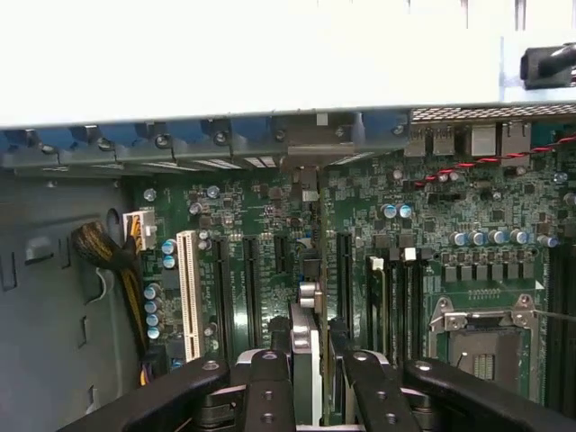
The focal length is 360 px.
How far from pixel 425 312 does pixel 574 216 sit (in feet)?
0.39

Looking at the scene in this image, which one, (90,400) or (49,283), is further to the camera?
(90,400)

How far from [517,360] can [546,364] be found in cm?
2.1

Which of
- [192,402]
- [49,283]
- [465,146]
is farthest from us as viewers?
[465,146]

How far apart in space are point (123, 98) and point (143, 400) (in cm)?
7.0

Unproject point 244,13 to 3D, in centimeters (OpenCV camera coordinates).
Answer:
(-1.0, -4.6, 7.8)

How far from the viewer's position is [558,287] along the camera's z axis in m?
0.24

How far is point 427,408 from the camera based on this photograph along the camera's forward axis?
9.4cm

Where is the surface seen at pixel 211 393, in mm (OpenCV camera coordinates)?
(-20, 46, 93)

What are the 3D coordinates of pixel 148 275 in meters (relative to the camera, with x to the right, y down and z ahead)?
(-0.093, 0.037, 0.237)

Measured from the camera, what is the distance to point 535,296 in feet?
0.79

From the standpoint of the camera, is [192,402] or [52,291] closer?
[192,402]

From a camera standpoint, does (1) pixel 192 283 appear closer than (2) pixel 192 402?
No

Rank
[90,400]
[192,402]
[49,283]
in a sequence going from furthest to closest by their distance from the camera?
[90,400] → [49,283] → [192,402]

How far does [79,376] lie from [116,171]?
10.5 cm

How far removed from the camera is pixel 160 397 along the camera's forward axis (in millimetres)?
84

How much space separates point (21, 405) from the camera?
0.14m

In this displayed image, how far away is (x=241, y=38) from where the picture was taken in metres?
0.08

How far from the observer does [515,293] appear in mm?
239

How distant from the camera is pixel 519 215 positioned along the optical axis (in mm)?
234

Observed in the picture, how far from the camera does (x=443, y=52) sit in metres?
0.08

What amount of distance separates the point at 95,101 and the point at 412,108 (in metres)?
0.07

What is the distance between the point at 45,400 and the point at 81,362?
28 millimetres
